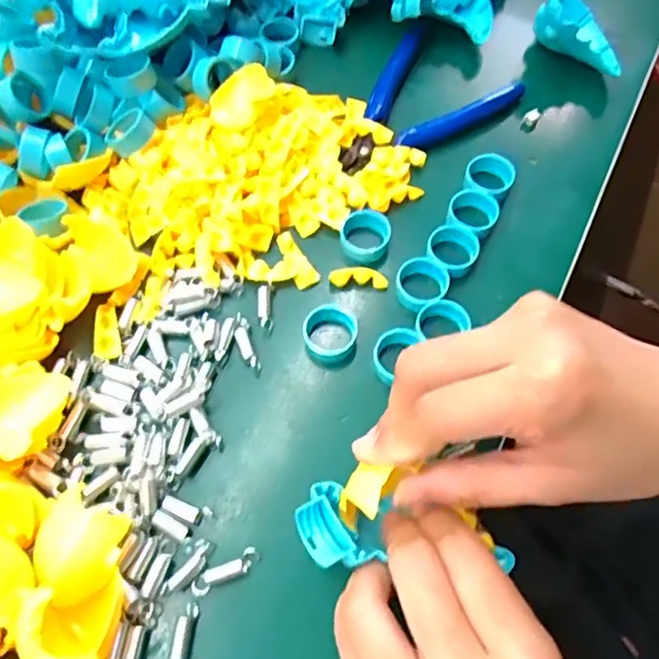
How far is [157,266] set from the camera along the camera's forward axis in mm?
294

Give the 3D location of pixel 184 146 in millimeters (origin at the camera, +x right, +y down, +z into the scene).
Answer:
(-77, -97, 306)

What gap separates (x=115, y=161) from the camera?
1.036 feet

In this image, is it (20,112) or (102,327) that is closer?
(102,327)

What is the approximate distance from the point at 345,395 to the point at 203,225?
0.374ft

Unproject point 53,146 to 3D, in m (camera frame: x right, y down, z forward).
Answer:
(-0.144, -0.095, 0.301)

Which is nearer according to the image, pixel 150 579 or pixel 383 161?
pixel 150 579

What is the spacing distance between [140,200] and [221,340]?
0.300ft

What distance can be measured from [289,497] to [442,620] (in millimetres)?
90

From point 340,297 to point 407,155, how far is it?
0.092 m

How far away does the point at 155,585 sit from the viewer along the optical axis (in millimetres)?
232

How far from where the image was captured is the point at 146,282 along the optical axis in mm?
294

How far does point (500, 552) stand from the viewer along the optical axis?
0.725ft

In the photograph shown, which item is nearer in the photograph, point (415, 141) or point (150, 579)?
point (150, 579)

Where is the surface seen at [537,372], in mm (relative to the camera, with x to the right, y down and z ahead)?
(63, 13, 176)

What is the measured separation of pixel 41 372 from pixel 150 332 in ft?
0.165

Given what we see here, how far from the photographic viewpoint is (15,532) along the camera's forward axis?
0.236 metres

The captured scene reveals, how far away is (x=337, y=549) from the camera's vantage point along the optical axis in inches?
8.42

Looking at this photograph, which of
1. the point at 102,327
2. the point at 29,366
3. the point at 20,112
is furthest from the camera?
the point at 20,112

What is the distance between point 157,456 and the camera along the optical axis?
0.251m

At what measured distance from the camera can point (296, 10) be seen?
359mm

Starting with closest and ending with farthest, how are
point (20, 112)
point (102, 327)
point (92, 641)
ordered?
point (92, 641) → point (102, 327) → point (20, 112)

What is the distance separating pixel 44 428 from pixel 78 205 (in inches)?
5.00
